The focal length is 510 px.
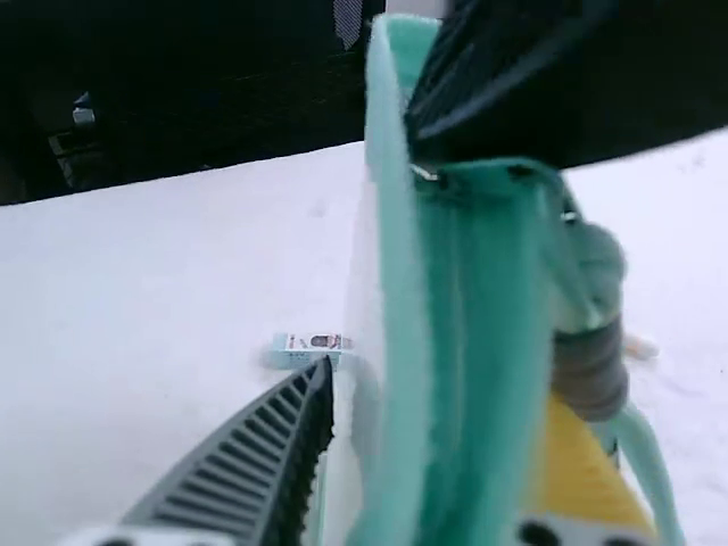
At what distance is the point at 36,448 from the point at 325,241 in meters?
0.224

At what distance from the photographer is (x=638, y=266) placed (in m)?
0.378

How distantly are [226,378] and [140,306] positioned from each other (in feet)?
0.299

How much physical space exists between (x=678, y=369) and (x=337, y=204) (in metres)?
0.273

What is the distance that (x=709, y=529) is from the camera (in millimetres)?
239

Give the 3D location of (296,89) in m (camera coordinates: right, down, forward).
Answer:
(-0.102, -0.274, 0.760)

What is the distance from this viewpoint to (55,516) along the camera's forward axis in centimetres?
24.0

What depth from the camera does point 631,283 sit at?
14.33 inches

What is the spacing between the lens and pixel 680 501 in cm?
24.9

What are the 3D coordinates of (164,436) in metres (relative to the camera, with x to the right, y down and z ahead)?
(-0.106, 0.085, 0.273)

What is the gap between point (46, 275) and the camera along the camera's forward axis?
0.368m

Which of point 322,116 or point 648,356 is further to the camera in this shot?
point 322,116

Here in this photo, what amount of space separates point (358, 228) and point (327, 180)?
3.07 inches

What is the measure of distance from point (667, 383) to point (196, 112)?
2.157 feet

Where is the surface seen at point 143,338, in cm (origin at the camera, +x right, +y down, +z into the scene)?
(-14.0, 4.0, 32.5)

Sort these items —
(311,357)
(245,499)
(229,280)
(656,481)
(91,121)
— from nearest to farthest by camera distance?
(245,499) → (656,481) → (311,357) → (229,280) → (91,121)

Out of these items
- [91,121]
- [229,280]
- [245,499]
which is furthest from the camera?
[91,121]

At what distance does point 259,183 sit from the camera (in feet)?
1.509

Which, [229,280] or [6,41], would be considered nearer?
[229,280]

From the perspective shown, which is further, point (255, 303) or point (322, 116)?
point (322, 116)

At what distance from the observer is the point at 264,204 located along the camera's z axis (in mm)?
436

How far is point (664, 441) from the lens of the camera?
10.74 inches

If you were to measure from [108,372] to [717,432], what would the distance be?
1.128 feet
